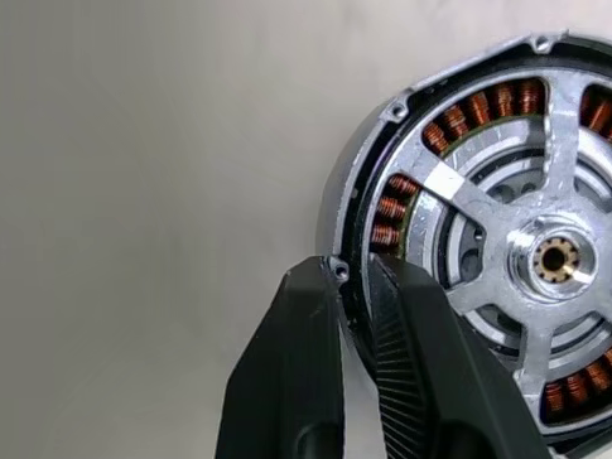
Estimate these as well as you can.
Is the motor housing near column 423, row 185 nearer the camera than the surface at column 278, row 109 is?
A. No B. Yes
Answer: B
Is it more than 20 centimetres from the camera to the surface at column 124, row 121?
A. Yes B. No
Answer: B
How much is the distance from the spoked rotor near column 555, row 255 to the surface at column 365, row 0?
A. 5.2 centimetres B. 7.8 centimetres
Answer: B
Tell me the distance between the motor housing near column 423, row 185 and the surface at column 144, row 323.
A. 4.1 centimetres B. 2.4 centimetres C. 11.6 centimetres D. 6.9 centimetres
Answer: D
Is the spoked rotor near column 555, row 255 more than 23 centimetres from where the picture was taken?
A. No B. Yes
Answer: A
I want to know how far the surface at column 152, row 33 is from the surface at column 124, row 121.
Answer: 2.2 centimetres
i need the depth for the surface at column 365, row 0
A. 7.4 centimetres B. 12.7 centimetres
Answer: B
